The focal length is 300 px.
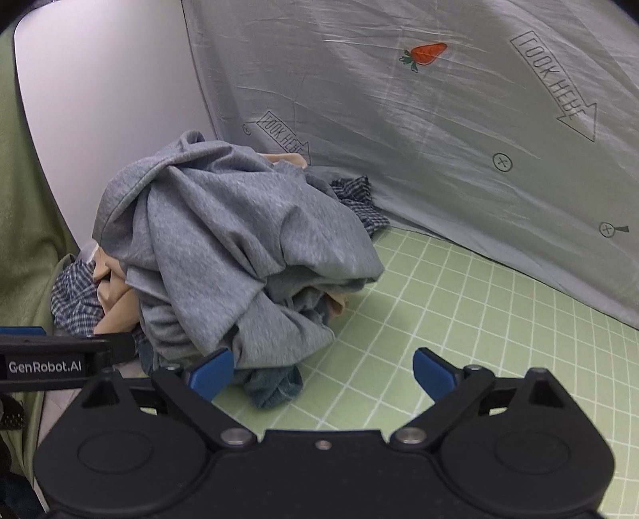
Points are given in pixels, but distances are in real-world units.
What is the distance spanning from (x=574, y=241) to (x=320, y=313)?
40.0cm

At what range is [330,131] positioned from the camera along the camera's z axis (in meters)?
0.49

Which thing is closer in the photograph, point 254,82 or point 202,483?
point 202,483

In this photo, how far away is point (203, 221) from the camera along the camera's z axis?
22.6cm

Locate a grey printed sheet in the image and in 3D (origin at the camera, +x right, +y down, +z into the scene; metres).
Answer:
[439, 140], at (0.167, -0.202, 0.382)

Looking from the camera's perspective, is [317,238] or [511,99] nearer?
[317,238]

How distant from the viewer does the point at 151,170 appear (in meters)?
0.21

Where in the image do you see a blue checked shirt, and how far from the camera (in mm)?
(76,296), 315 mm

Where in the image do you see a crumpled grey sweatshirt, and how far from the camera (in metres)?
(232, 240), 0.215 metres

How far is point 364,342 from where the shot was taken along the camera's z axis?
0.35 meters

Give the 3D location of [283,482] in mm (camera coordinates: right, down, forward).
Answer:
(-8, 36, 43)

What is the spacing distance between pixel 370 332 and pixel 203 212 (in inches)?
9.51

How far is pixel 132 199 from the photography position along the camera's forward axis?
21.5 cm

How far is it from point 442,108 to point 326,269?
0.30 m

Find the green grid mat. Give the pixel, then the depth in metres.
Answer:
[459, 311], 0.377 metres

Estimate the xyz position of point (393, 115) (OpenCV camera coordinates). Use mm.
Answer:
(102, -246, 396)

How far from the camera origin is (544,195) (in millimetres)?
331

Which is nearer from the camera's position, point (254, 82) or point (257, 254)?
point (257, 254)

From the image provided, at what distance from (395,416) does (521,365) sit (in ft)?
0.58

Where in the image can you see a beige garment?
[116,304]

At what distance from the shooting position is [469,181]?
0.40 m

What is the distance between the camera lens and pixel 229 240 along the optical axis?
0.700 feet
